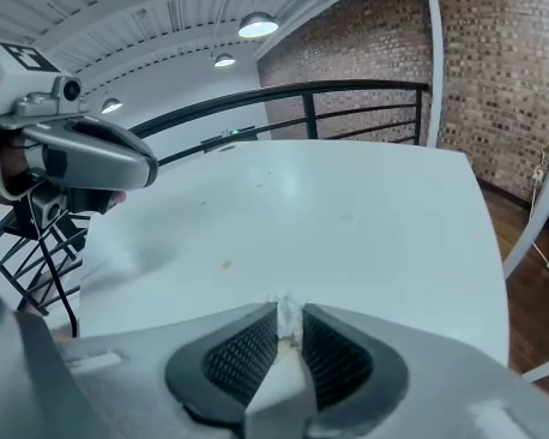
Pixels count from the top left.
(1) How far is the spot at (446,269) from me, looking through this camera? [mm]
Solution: 99
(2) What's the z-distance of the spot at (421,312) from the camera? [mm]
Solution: 85
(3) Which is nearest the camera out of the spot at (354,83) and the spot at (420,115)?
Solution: spot at (354,83)
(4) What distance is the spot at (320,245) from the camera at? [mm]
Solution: 156
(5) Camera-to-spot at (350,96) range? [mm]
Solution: 2269
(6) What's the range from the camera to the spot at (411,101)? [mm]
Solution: 1493
